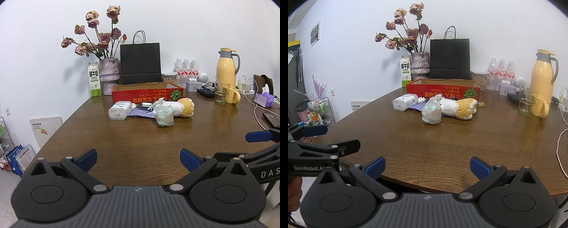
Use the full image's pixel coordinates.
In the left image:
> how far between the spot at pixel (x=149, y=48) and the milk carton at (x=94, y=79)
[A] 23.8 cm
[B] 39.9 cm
B
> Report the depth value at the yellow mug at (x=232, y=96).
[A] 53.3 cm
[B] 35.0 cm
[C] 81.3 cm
A
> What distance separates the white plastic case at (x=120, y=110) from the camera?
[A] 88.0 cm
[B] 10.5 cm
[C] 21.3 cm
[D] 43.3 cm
D
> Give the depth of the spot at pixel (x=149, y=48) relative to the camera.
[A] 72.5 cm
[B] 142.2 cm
A
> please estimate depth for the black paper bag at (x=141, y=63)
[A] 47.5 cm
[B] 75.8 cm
B
